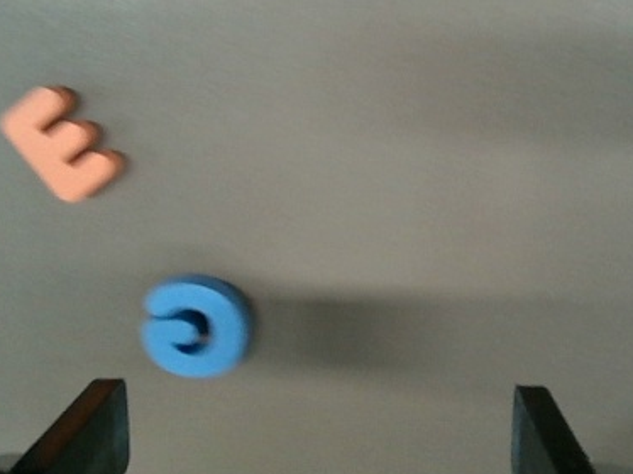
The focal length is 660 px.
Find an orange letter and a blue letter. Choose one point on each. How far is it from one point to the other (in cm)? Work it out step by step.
Orange letter: pixel (63, 144), depth ≈ 19.2 cm
Blue letter: pixel (197, 325), depth ≈ 20.5 cm
Offset across the image ≈ 6.7 cm
Depth offset = 20.5 - 19.2 = 1.3 cm
Straight-line distance = √(offset across the image² + depth offset²) = √(6.7² + 1.3²) = 6.8 cm
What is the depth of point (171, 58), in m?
0.192
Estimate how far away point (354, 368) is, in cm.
21.1
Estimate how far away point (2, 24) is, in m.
0.192
